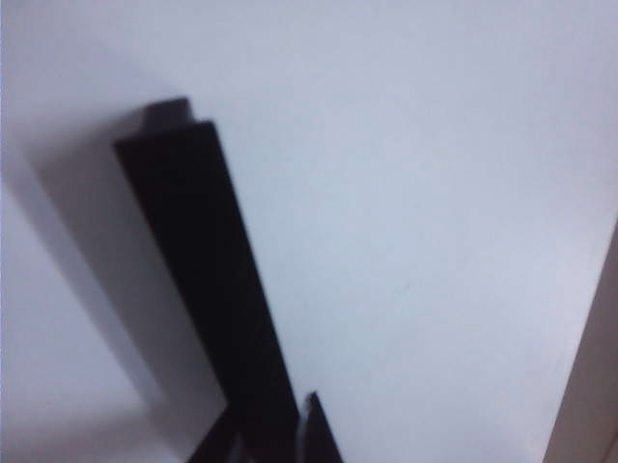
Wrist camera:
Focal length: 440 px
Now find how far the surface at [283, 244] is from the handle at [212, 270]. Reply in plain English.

approx 21 millimeters

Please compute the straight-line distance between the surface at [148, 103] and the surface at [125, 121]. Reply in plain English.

Somewhere around 5 millimeters.

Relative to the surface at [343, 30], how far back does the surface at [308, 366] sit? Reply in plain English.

by 37 millimeters

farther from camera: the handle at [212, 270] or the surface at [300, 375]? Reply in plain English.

The surface at [300, 375] is the more distant one.

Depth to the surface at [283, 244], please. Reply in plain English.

Maybe 87 millimeters.

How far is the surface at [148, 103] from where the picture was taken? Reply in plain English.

The camera is 68 millimeters from the surface at [148, 103].

